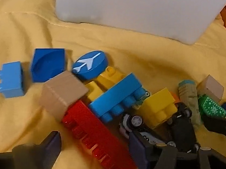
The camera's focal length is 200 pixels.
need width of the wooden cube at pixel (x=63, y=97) Roughly 1.6 inches.
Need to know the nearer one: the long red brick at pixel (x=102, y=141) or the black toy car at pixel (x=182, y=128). It looks like the long red brick is nearer.
